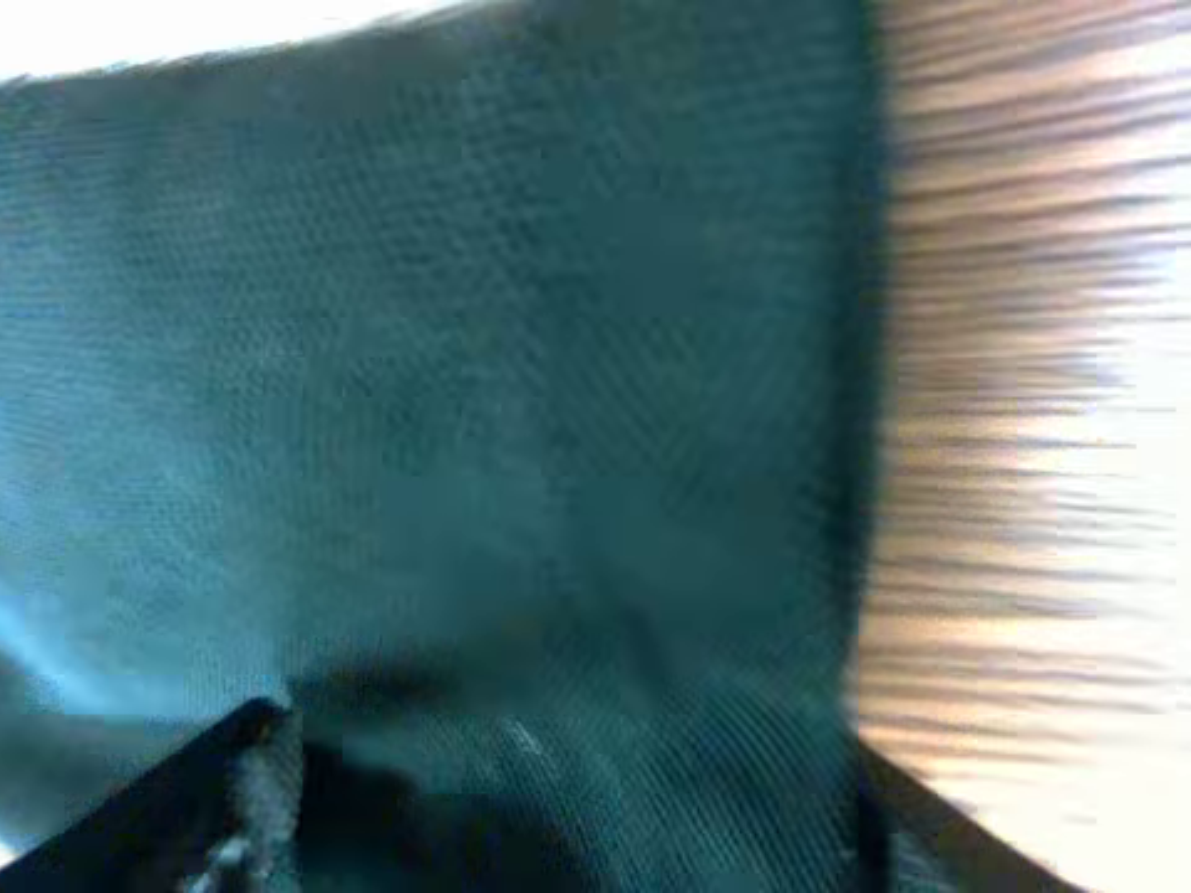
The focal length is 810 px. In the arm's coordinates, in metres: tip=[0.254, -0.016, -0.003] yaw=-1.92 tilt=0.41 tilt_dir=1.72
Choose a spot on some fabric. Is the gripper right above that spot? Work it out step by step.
Fabric: at (311, 363)
Going straight down, the gripper lands at: (531, 739)
Offset right in the image: about -0.023 m
Offset up in the image: about 0.046 m
Image right, in the arm's axes = (cos(yaw), sin(yaw)) = (cos(-1.92), sin(-1.92)) = (-0.342, -0.940)
Image up, in the arm's axes = (-sin(yaw), cos(yaw)) = (0.940, -0.342)
Move = offset right * image right + offset up * image up = -0.023 * (-0.342, -0.940) + 0.046 * (0.940, -0.342) = (0.051, 0.006) m
New position = tip + move = (0.254, -0.016) + (0.051, 0.006) = (0.305, -0.010) m
Length of the move = sqrt(0.051^2 + 0.006^2) = 0.051 m
Lined up (within 0.02 m)? 0.051 >= 0.02, so no
